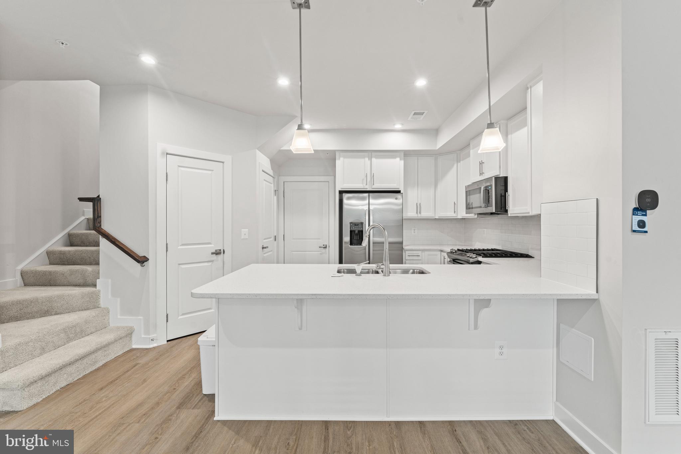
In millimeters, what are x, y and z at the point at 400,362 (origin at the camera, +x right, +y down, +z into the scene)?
(362, 820, 1869)

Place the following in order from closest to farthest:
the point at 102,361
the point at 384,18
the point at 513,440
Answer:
the point at 513,440, the point at 384,18, the point at 102,361

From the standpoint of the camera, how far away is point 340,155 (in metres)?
4.60

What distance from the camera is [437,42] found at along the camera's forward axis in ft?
7.57

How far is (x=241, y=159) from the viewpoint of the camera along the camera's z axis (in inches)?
151

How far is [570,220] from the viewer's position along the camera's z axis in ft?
5.70

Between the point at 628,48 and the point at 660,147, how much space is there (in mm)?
478

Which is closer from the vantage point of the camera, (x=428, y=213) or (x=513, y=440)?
(x=513, y=440)

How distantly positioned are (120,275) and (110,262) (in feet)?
0.57

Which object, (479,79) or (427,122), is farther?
(427,122)

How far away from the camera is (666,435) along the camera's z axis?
141 cm

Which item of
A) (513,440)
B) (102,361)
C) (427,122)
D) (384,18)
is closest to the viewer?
(513,440)

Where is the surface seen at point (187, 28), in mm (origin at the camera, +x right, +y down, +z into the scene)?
(-1078, -1400, 2172)

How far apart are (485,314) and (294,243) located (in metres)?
3.77

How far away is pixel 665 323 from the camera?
141cm

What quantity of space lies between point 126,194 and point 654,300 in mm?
3983

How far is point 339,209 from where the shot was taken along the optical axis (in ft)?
15.3

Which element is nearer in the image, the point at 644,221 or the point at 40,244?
the point at 644,221

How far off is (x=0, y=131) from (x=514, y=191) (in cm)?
509

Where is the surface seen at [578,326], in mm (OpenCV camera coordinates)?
(1308, 544, 1693)

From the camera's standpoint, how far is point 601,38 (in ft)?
4.98

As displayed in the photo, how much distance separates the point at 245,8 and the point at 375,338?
87.6 inches

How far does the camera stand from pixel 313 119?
161 inches
